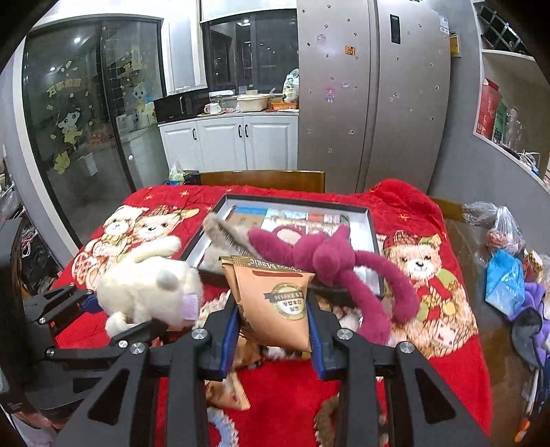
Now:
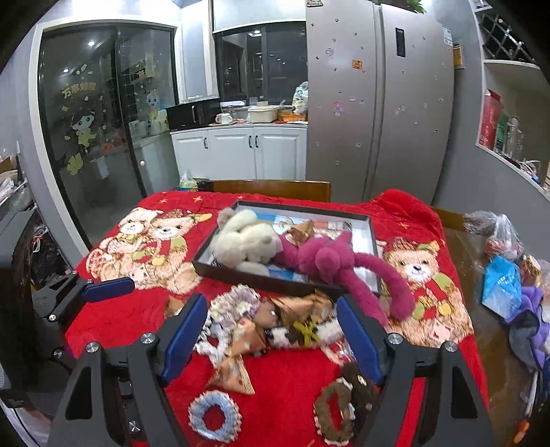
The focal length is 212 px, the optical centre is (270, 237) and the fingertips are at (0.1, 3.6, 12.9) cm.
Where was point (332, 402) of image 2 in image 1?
[333, 416]
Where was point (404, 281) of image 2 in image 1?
[407, 279]
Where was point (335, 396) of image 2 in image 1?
[336, 410]
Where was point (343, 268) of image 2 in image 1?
[344, 268]
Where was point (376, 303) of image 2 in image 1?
[378, 305]
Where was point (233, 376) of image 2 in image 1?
[227, 392]
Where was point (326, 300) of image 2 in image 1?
[325, 305]
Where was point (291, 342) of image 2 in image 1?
[288, 354]
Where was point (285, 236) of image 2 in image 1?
[277, 233]
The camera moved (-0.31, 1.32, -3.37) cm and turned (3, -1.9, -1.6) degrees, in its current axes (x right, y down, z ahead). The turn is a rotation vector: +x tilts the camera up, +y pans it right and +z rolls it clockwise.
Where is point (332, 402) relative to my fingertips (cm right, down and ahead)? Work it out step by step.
In image 1: (333, 416)
Lens distortion: too large to triangulate
Estimated depth ≈ 18.5 cm
Right of the camera ≈ 7.2 cm
Down from the camera ≈ 19.5 cm
From the fingertips = (right, down, depth) − fingertips = (7.2, 19.5, 18.5) − (0.1, 3.6, 12.9) = (7.1, 15.9, 5.6) cm
Between the fingers? no
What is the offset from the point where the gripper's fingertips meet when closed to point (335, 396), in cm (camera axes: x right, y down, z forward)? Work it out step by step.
In image 1: (336, 410)
Lens distortion: too large to triangulate
Estimated depth ≈ 18.7 cm
Right of the camera ≈ 7.5 cm
Down from the camera ≈ 18.6 cm
From the fingertips = (right, down, depth) − fingertips = (7.5, 18.6, 18.7) − (0.1, 3.6, 12.9) = (7.4, 15.0, 5.8) cm
Between the fingers? no
